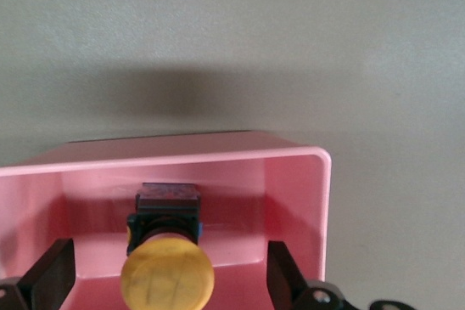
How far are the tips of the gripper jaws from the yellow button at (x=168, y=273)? ~3.4 centimeters
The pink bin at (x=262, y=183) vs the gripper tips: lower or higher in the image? Higher
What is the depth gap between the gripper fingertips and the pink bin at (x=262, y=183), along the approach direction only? ~5.1 centimeters
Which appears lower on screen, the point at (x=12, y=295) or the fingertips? The point at (x=12, y=295)
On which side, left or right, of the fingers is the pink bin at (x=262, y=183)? Right
